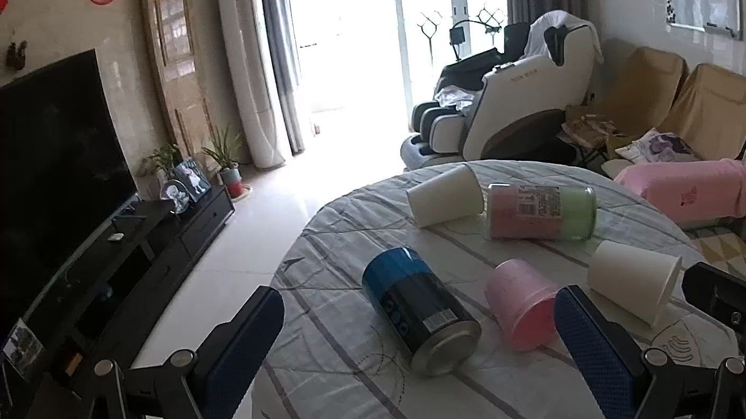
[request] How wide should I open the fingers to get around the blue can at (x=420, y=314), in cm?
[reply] Probably around 5.6 cm.
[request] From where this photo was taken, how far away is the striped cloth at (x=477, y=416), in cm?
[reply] 20.2 cm from the camera.
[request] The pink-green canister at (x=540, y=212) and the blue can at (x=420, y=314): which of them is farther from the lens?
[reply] The farther one is the pink-green canister.
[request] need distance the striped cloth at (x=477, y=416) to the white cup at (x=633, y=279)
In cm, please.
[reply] I'd say 17.9 cm.
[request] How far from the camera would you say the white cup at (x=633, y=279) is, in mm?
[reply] Depth: 240 mm.
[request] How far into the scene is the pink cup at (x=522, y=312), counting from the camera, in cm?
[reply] That's 22.8 cm.
